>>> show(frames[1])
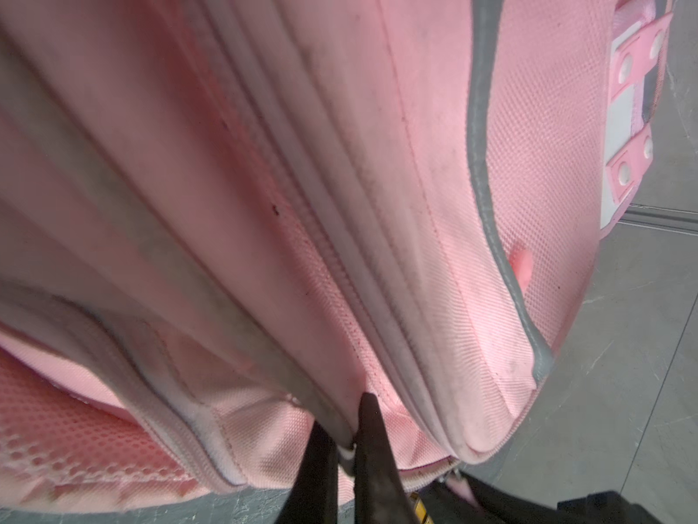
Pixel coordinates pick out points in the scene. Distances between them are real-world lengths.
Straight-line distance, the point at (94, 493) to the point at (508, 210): 0.158 meters.
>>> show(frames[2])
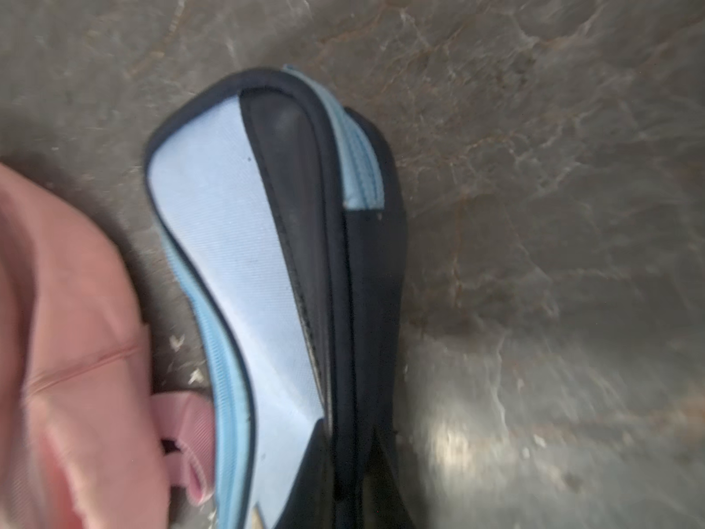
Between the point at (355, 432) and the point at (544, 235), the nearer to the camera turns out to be the point at (355, 432).
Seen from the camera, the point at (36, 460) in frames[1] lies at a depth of 0.079 meters.
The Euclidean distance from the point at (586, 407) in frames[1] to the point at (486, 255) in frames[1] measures 0.828 meters.
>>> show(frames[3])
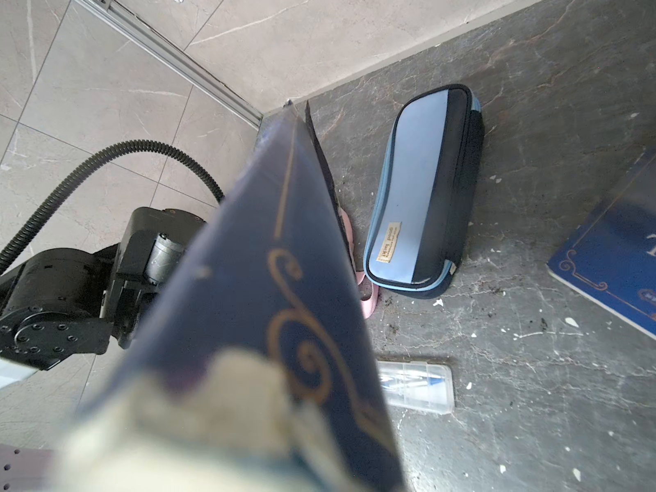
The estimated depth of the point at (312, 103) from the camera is 0.624 meters.
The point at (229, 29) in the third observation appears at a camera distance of 0.559 meters.
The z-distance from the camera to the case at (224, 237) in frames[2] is 0.121 meters.
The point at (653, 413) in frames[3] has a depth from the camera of 0.194 meters.
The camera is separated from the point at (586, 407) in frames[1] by 0.678 meters.
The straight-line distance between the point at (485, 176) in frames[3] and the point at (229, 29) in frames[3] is 0.564 meters.
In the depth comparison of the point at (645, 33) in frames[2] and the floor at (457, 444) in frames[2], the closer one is the point at (645, 33) in frames[2].
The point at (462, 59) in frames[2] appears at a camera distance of 0.115 meters.
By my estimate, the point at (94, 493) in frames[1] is 0.095 meters from the camera.
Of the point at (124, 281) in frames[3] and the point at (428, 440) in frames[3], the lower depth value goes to the point at (124, 281) in frames[3].
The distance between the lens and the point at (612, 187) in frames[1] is 0.169 meters.
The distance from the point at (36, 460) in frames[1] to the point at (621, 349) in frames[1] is 0.924 meters.
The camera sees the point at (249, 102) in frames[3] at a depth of 0.797 meters.
